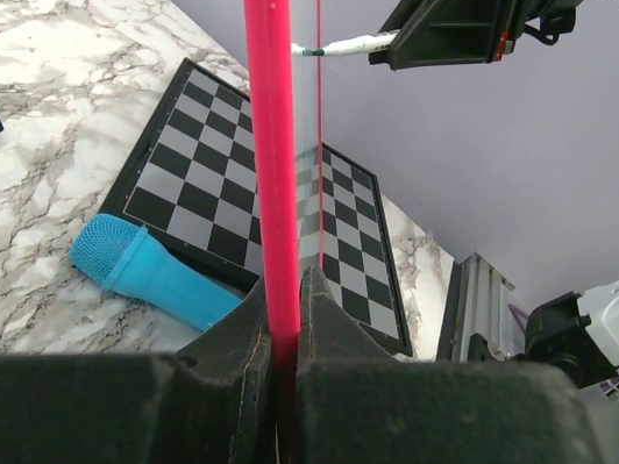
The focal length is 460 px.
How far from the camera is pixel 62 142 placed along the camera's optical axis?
0.387 metres

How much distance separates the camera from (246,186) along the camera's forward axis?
1.550ft

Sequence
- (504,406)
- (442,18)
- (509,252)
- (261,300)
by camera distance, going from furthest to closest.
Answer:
(509,252), (442,18), (261,300), (504,406)

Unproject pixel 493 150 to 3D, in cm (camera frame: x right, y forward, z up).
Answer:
(27.7, 67.6, 12.2)

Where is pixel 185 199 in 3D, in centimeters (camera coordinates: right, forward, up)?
(-10.9, 40.3, 2.9)

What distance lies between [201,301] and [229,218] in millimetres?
113

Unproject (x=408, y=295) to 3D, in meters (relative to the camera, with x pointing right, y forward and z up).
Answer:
(0.124, 0.568, -0.080)

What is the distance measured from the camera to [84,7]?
54.6 cm

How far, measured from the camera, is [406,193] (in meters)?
0.753

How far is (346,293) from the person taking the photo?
0.457 m

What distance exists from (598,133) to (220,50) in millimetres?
564

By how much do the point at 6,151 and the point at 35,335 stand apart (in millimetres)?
157

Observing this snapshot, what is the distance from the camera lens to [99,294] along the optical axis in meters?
0.318

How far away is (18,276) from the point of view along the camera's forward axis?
29.2 centimetres

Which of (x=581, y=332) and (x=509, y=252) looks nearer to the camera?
(x=581, y=332)

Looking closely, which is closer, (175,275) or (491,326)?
(175,275)

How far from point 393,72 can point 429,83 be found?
0.057 metres

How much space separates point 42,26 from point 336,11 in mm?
399

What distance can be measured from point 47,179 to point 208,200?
131 millimetres

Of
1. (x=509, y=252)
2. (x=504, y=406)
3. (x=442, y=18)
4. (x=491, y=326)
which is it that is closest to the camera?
(x=504, y=406)

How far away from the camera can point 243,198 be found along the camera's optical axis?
0.456 meters

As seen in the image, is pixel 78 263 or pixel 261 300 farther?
pixel 78 263

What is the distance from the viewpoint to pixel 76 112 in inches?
16.56
